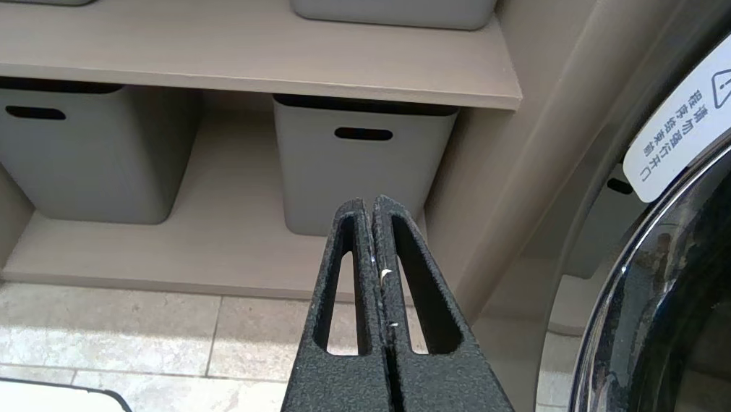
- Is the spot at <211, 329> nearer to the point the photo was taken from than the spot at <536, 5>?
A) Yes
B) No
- B
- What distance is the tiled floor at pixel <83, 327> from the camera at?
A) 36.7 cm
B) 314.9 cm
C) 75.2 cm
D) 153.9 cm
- C
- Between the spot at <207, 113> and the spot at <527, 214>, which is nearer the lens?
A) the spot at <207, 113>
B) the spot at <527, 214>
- B
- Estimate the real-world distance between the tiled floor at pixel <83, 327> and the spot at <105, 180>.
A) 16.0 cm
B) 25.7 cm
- B
